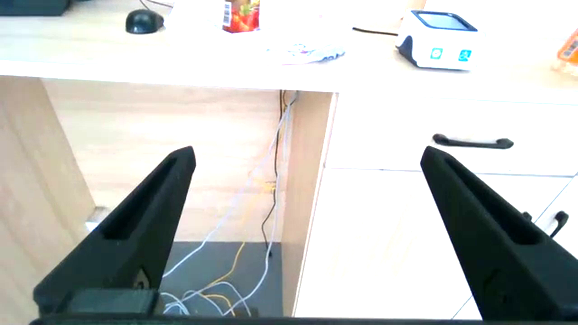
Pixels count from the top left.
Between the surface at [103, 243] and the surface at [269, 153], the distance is 94.0 cm.
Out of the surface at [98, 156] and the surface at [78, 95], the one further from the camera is the surface at [98, 156].
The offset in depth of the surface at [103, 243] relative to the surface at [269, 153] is -93.7 cm.
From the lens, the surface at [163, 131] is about 95.5 cm away.
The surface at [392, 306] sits 79.6 cm from the camera.
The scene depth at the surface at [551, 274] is 7.2 cm.
